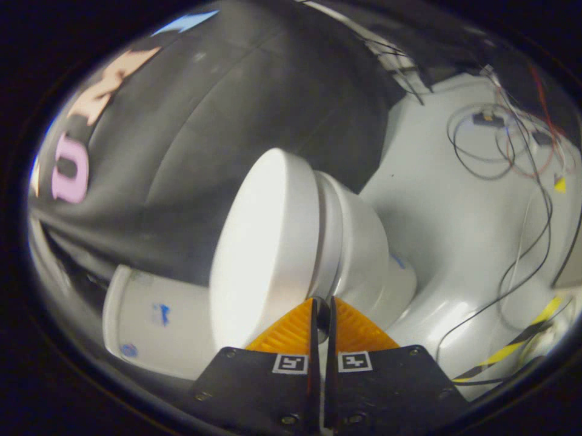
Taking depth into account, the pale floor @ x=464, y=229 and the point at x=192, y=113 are 85.2 centimeters apart.
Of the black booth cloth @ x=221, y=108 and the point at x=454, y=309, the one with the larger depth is the black booth cloth @ x=221, y=108.
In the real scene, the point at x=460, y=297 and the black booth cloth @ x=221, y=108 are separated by 85.9 centimeters, point to point.
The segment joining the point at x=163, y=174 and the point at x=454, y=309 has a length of 94.6 centimeters.
